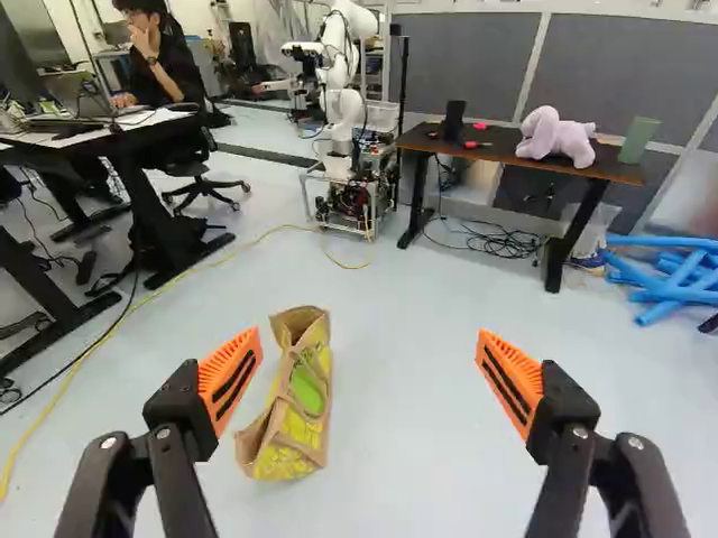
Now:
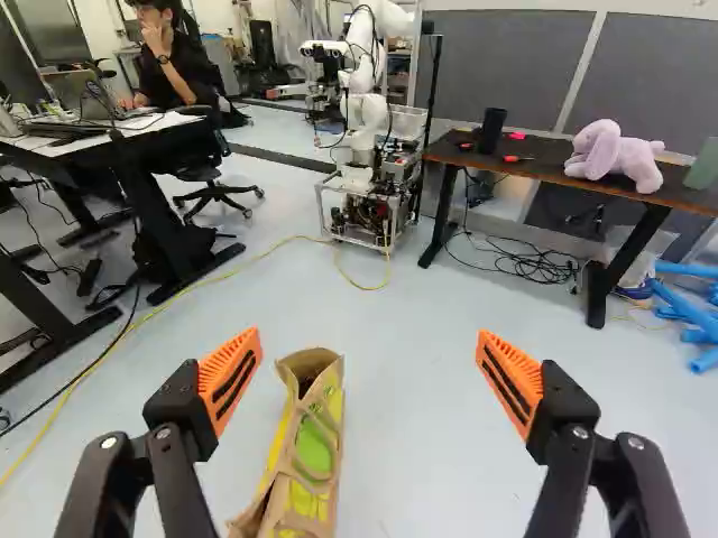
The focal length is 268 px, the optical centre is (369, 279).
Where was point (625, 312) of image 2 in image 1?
[579, 279]
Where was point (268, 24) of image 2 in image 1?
[247, 25]
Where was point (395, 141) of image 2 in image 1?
[372, 134]
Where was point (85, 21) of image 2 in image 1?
[60, 25]
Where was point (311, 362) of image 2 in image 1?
[301, 319]
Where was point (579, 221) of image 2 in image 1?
[534, 199]
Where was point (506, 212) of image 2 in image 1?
[476, 197]
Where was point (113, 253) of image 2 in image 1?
[106, 247]
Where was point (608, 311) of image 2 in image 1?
[564, 278]
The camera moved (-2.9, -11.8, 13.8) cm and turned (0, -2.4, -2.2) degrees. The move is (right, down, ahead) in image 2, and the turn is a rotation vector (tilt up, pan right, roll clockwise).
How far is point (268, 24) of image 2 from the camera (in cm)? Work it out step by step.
Same point in image 1: (247, 25)
Lens distortion: too large to triangulate
Estimated depth ~ 590.2 cm
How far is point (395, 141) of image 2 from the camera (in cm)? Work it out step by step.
Same point in image 1: (372, 134)
Lens distortion: small
Without the rotation = (372, 134) rotated by (0, 2.4, 2.2) degrees = (389, 134)
Parallax in y = 134 - 141 = -7 px, too small to triangulate
Estimated depth ~ 160.3 cm
